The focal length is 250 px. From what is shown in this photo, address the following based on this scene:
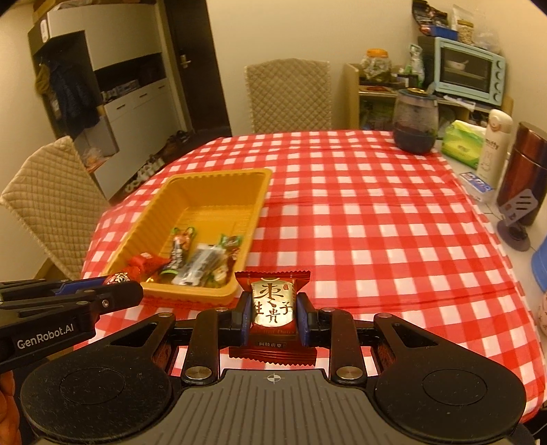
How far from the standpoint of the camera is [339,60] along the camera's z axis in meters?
1.232

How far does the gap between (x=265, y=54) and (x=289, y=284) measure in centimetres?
152.8

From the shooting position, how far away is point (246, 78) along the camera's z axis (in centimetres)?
117.9

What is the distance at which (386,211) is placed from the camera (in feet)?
1.427

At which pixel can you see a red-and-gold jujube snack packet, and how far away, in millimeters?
(272, 305), 128 millimeters

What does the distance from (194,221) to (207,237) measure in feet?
0.200

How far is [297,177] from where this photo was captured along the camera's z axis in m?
0.558

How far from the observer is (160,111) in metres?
2.684

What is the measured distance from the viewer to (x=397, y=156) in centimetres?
59.2

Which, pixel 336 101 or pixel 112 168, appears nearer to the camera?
pixel 336 101

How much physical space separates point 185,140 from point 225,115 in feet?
2.018

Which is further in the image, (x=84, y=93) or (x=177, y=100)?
(x=177, y=100)

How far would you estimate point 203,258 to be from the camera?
1.192 feet

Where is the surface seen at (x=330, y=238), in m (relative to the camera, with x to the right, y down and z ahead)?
(0.090, 0.025, 0.405)

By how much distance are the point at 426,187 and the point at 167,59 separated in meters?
3.352

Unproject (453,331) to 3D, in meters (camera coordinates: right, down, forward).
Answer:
(0.229, 0.134, 0.245)

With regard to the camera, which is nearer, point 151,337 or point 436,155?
point 151,337

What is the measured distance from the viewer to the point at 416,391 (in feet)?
0.142
